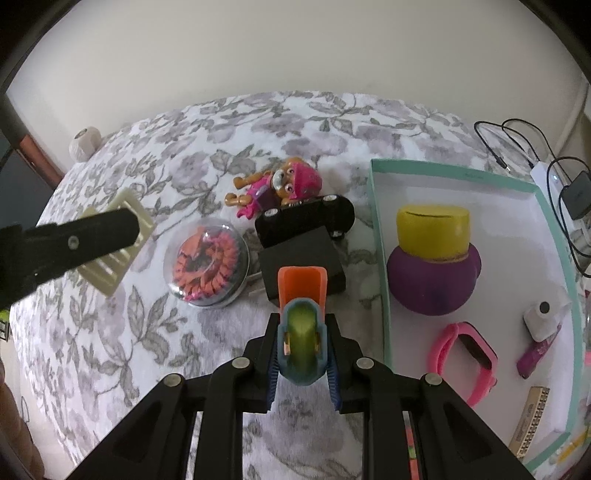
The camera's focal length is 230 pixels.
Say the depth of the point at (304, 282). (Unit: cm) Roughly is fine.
Approx. 10 centimetres
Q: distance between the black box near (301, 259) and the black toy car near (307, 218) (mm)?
Approx. 33 millimetres
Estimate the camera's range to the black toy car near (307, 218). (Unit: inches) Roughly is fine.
Approx. 6 inches
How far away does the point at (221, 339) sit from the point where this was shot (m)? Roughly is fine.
Approx. 0.16 metres
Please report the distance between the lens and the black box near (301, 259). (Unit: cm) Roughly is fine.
Approx. 14 centimetres
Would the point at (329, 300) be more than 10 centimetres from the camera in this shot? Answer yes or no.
Yes
